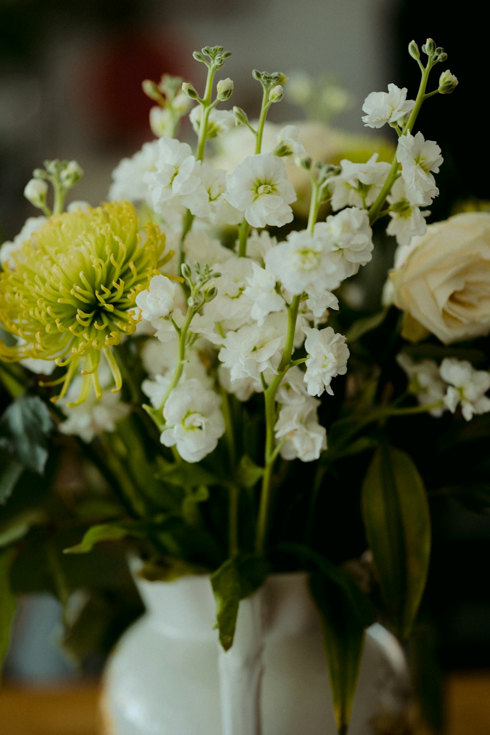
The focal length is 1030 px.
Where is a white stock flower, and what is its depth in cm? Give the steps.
Position in the image: (192, 420)
Opposite edges: (192, 378), (192, 461)
Size in the image = 461 - 378 = 83 px
True size ≈ 4.0 cm
Distance from the camera = focal length · true size / size in the image = 1030 · 4.0 / 83 = 49.6 cm
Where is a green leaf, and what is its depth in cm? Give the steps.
Position in the image: (397, 532)
Opposite edges: (386, 444), (407, 635)
Size in the image = √((407 - 386)² + (635 - 444)²) = 192 px
True size ≈ 10.6 cm
Distance from the camera = focal length · true size / size in the image = 1030 · 10.6 / 192 = 56.9 cm
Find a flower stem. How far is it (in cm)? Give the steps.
Position in the image: (404, 131)
Opposite edges: (371, 223), (431, 57)
Size in the image = √((431 - 371)² + (223 - 57)²) = 177 px
True size ≈ 8.1 cm
Distance from the camera = focal length · true size / size in the image = 1030 · 8.1 / 177 = 47.1 cm
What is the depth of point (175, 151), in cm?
47.9
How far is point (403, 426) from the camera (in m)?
0.605
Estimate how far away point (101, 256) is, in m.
0.497
